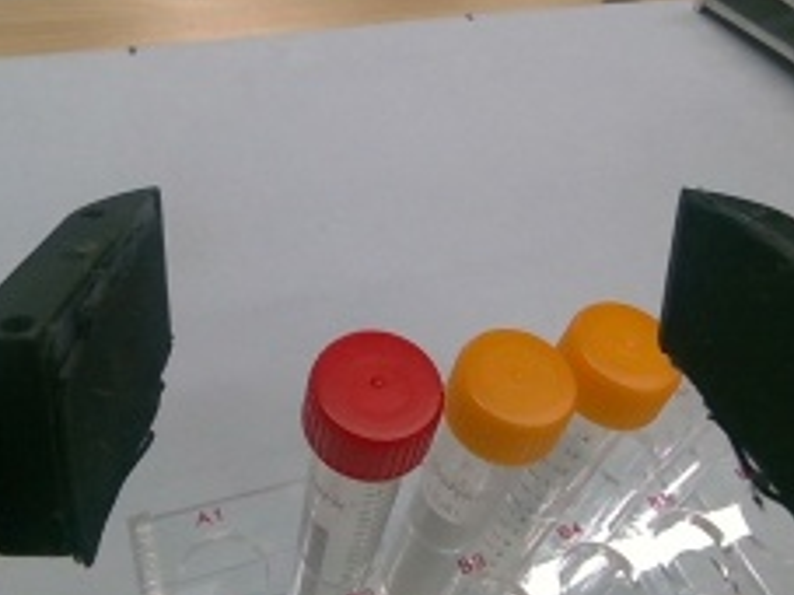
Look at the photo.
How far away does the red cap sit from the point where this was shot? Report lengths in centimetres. 11.3 cm
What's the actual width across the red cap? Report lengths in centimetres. 2.0 cm
